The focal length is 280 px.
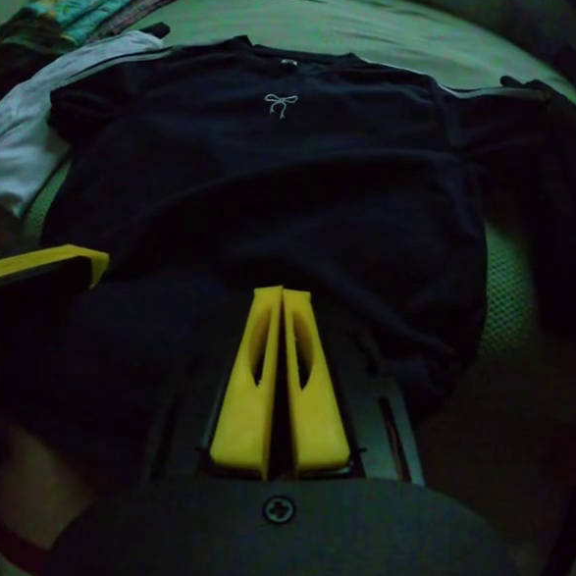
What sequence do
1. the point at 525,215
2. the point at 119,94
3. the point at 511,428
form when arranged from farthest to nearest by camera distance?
1. the point at 119,94
2. the point at 525,215
3. the point at 511,428

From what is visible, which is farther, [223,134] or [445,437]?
[223,134]

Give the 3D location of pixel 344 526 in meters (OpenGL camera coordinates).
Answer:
(0.011, -0.045, -0.040)

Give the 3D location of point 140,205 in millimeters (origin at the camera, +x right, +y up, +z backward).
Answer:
(-142, 81, -238)

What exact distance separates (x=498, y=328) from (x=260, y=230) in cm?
23.5

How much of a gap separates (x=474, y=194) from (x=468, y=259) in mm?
80

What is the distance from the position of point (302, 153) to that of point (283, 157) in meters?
0.02

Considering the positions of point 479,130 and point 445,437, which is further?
point 479,130

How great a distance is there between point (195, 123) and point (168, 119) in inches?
1.63

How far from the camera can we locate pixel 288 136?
273 millimetres

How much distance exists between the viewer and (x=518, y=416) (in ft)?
0.60

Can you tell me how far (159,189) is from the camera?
0.797 ft

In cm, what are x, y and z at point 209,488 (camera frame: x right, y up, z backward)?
(-1.6, -4.1, -4.6)

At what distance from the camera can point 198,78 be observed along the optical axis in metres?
0.31

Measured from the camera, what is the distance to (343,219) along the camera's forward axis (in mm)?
229

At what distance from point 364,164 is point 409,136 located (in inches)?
3.51

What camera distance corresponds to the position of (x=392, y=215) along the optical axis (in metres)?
0.23

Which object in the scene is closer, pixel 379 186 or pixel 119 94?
pixel 379 186

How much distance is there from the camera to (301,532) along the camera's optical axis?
0.128ft

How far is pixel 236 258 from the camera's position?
22.1 cm

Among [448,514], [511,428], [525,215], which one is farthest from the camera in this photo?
[525,215]

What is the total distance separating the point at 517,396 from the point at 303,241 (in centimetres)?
24.4

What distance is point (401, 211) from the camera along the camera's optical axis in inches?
9.00
